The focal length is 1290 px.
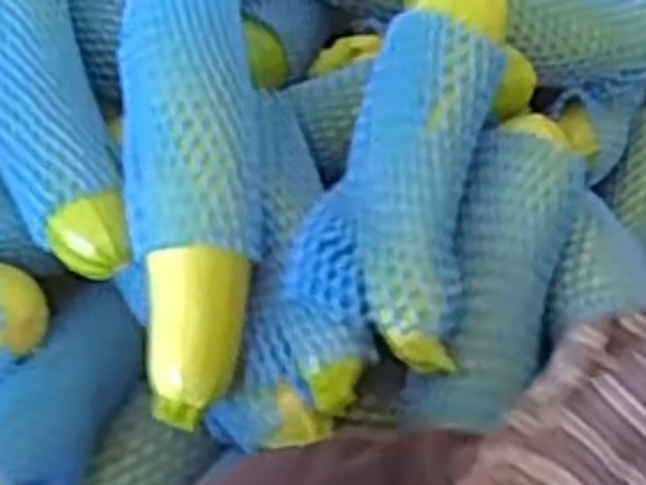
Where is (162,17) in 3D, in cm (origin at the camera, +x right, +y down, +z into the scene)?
(-8.3, -11.6, 66.6)

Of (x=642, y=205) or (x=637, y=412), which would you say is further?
(x=642, y=205)

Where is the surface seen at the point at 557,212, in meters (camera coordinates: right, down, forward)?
(0.126, -0.016, 0.683)

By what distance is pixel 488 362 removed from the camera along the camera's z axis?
2.152 ft

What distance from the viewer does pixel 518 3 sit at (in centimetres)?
74.4

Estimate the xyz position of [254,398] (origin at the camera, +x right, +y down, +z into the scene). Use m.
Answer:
(-0.034, 0.079, 0.653)

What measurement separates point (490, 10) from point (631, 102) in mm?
184

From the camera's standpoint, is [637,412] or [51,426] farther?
[51,426]

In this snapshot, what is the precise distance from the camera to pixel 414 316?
2.098 ft

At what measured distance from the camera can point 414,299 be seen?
64.1 cm

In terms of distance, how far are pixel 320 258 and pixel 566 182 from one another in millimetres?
145

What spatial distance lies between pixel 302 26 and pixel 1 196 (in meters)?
0.211

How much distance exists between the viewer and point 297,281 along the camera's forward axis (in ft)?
2.117

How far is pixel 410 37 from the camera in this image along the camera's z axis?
66.4cm

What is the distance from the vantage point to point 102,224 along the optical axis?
662 mm

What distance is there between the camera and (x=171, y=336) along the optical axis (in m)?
0.633

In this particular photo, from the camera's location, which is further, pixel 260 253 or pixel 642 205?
pixel 642 205

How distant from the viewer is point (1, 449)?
2.102 feet

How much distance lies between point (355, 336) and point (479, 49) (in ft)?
0.534

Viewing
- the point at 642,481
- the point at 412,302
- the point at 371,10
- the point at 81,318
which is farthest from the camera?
the point at 371,10

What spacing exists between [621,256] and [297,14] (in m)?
0.248

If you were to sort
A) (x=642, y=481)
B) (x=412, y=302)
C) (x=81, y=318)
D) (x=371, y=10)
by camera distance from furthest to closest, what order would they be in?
(x=371, y=10) > (x=81, y=318) > (x=412, y=302) > (x=642, y=481)

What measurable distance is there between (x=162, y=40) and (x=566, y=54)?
0.846ft
